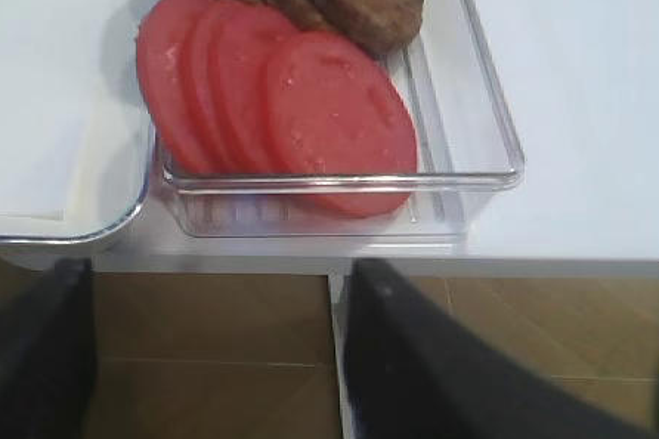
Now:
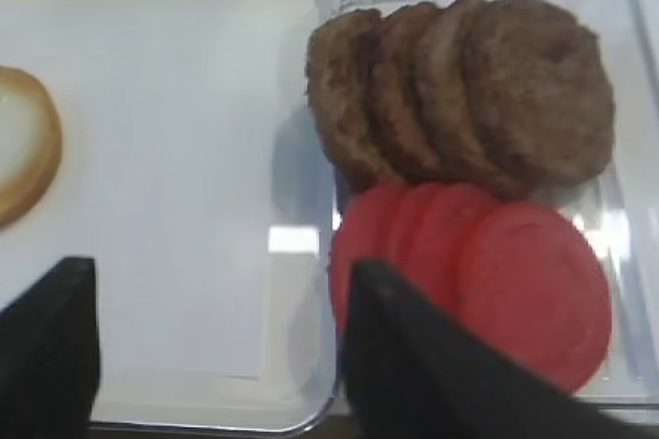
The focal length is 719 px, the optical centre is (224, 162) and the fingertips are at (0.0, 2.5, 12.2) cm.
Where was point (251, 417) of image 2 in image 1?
[45, 232]
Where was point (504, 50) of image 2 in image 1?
out of view
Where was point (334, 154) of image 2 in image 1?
out of view
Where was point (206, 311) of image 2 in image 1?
[13, 159]
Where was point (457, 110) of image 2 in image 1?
out of view
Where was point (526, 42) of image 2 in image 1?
out of view
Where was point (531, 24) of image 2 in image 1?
out of view
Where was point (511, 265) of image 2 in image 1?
[321, 85]
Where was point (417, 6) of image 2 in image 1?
out of view
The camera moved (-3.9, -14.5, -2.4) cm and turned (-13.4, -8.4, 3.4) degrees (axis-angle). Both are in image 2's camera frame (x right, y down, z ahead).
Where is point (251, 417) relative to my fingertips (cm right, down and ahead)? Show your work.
Match in image 1: (45, 232)
Lens distortion: small
Without the rotation = (45, 232) rotated by (13.4, 8.4, -3.4) degrees = (153, 70)
Shift in y = 70 − 417 = -347 px
Pixels from centre = 70 − 162 = -92 px
Depth = (focal length × move down − pixels from centre × move ahead) ÷ shift = (719 × (-14.5) − (-92) × (-2.4)) ÷ (-347) = (-10425.5 − 220.8) ÷ (-347) = -10646.3 ÷ (-347) = 30.7 cm
Right of the camera = (x − centre x) × depth ÷ focal length = (251 − 224) × 30.7 ÷ 719 = 1.2 cm
Down from the camera = (y − centre y) × depth ÷ focal length = (417 − 162) × 30.7 ÷ 719 = 10.9 cm
Offset = (right, down, depth) − fingertips = (1.2, 10.9, 30.7) − (0.0, 2.5, 12.2) = (1.2, 8.4, 18.5) cm
Would the fingertips close on that exact spot? no
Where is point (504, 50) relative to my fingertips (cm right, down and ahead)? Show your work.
Match in image 1: out of view, so can't triangulate
Depth by eye ≈ 30.6 cm
Right of the camera = (x − centre x) × depth ÷ focal length = (504 − 224) × 30.6 ÷ 719 = 11.9 cm
Down from the camera = (y − centre y) × depth ÷ focal length = (50 − 162) × 30.6 ÷ 719 = -4.8 cm
Offset = (right, down, depth) − fingertips = (11.9, -4.8, 30.6) − (0.0, 2.5, 12.2) = (11.9, -7.3, 18.4) cm
Would the fingertips close on that exact spot? no
